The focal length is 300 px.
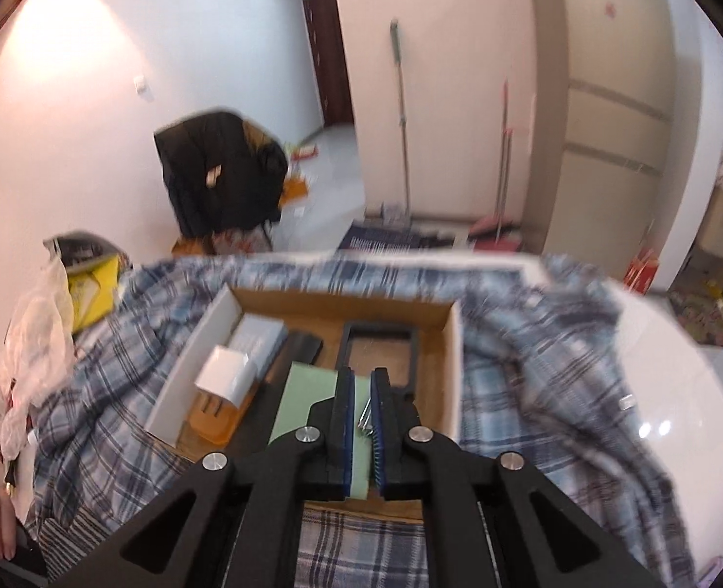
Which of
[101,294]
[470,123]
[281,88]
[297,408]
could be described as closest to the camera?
[297,408]

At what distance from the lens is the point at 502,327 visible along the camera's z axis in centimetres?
24.9

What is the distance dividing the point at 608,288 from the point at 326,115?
439.8cm

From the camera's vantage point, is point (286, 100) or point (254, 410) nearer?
point (254, 410)

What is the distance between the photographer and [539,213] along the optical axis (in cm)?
118.9

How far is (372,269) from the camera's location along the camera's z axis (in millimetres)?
362

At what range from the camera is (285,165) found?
4.181 ft

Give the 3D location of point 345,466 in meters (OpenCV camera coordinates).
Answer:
(-0.004, 0.045, 0.070)

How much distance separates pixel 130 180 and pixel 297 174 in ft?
4.115

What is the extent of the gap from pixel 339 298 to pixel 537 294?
211mm

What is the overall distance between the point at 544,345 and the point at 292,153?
3.149 m

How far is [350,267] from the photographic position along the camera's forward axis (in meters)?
0.358

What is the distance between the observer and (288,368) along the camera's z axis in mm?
255

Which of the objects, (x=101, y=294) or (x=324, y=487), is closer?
(x=324, y=487)

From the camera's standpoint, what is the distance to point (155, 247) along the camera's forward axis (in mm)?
1598

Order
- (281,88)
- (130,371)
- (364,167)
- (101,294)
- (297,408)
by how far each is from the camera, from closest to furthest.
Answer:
(297,408), (130,371), (101,294), (364,167), (281,88)

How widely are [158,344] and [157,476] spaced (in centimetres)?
16.1

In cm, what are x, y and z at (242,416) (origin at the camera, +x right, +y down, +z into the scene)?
(-10.2, 10.5, 22.8)

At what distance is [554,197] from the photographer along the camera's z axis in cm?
98.6

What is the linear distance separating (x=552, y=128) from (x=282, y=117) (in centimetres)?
284.8

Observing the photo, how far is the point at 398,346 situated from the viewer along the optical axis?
26.4 cm

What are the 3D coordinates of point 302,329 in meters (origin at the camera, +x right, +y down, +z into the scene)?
(-0.060, 0.037, 0.299)

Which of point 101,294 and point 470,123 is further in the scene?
point 470,123
